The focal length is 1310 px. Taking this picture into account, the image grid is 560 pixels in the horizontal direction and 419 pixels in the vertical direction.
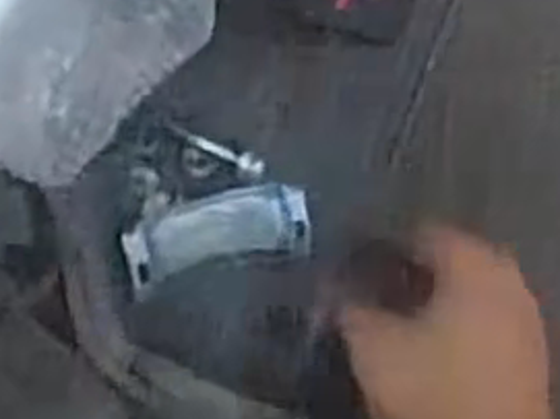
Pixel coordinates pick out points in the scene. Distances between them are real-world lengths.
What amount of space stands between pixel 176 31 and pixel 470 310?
0.552 ft

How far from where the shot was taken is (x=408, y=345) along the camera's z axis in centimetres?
49.6

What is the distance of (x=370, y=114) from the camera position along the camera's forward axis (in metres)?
0.641

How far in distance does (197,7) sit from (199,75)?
94 millimetres

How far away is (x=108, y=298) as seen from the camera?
2.023 feet

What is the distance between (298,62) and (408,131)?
65mm

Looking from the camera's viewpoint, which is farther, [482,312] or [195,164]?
[195,164]

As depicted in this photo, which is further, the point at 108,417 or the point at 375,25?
the point at 108,417

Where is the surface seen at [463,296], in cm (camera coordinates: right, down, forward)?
(7.0, 3.3, 49.6)

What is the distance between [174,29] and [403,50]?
136mm

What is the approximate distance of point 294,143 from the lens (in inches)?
25.42

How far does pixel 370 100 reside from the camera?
64.0cm

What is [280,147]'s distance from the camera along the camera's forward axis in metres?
0.645

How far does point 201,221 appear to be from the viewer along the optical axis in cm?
62.3

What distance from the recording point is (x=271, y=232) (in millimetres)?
632

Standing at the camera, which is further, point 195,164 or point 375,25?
point 195,164

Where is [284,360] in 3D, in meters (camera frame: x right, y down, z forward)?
(0.002, 0.081, 0.705)

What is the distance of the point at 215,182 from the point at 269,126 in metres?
0.039

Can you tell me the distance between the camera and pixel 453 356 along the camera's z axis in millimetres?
489

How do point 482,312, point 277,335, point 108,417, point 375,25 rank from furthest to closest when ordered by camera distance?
point 277,335
point 108,417
point 375,25
point 482,312

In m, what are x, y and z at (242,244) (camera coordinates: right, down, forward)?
(-0.018, 0.017, 0.633)

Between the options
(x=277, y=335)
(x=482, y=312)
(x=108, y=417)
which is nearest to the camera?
(x=482, y=312)
